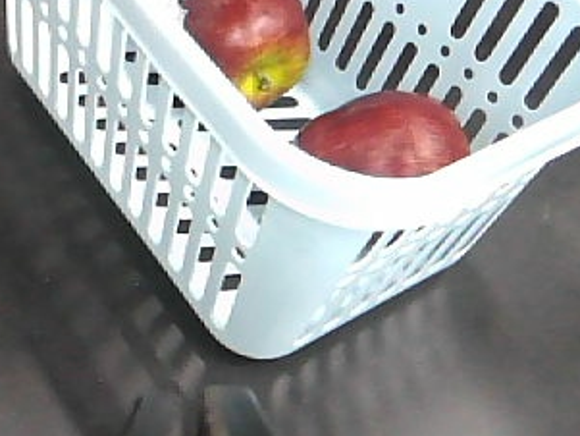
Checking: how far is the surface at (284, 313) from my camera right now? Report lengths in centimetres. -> 38.6 centimetres, roughly.
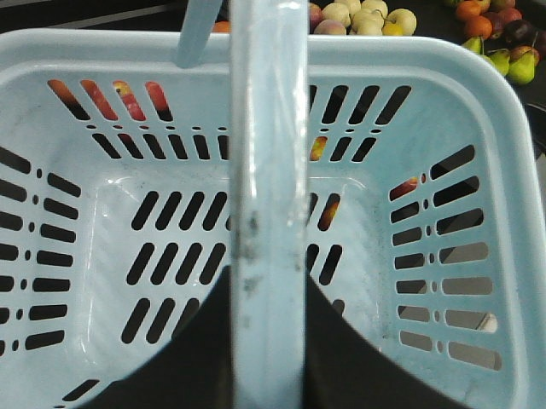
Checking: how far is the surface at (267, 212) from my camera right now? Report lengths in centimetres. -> 7.7 centimetres, roughly.
